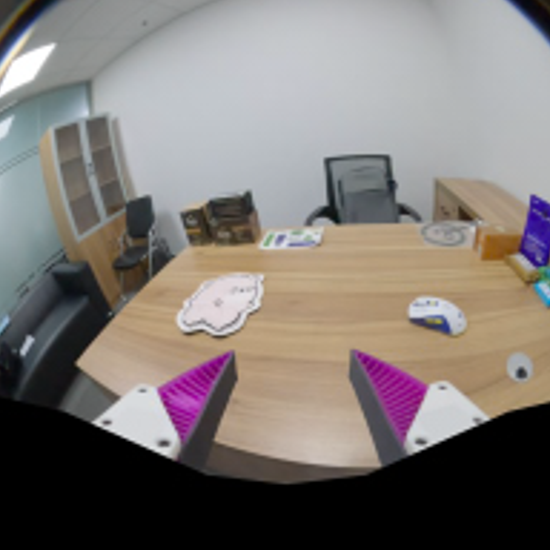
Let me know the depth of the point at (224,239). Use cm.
About 85.0cm.
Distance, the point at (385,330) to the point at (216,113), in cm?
The distance is about 203.1cm.
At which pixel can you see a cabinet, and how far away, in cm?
(87,179), 169.2cm
